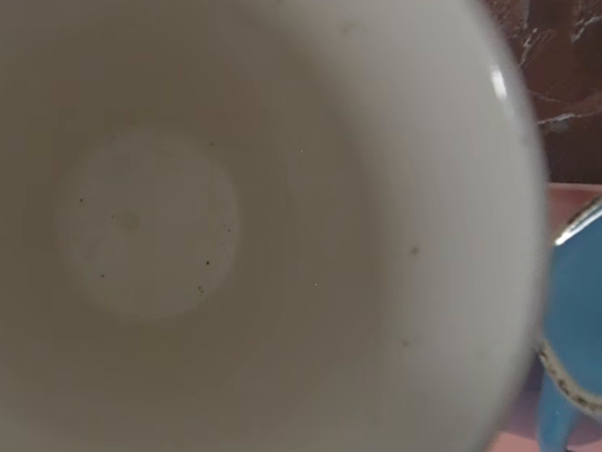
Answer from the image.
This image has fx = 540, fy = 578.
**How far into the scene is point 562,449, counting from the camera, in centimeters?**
20.4cm

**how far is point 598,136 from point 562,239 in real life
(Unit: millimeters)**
165mm

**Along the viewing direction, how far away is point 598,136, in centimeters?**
31.7cm

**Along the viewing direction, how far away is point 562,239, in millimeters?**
176mm

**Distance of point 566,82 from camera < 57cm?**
yes

